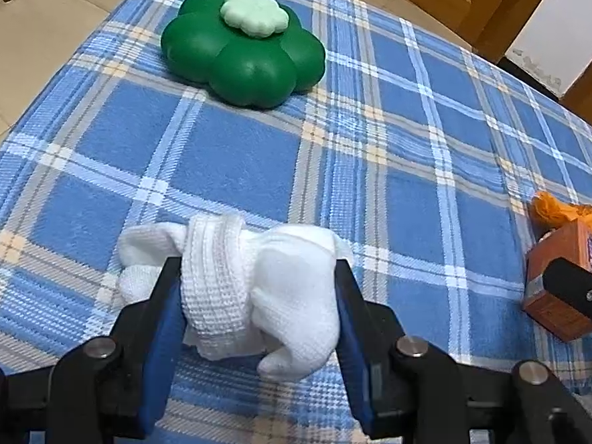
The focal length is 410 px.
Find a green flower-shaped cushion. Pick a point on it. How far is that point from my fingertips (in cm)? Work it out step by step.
Where the fingertips would meet: pixel (261, 271), depth: about 13.1 cm
Green flower-shaped cushion: pixel (250, 72), depth: about 20.8 cm
Forward = object depth - fingertip depth = 20.8 - 13.1 = 7.7 cm
Right of the fingertips: about -0.6 cm
Down from the fingertips: about -8.1 cm
Distance = sqrt(forward^2 + right^2 + down^2) = sqrt(7.7^2 + (-0.6)^2 + (-8.1)^2) = 11.2 cm
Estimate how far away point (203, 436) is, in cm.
11.8
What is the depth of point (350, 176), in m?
0.212
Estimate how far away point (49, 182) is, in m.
0.161
